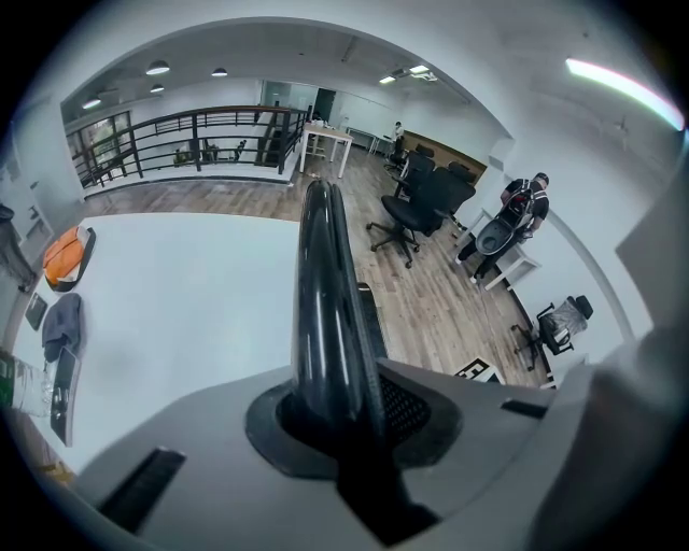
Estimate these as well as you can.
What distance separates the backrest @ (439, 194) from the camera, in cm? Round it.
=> approximately 145 cm
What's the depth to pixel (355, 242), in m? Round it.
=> approximately 1.68 m
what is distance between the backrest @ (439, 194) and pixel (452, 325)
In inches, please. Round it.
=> approximately 53 in
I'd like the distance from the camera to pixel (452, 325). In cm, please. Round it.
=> approximately 134 cm
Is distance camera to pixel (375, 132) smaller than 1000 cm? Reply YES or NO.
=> YES
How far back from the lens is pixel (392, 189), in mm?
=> approximately 3272 mm
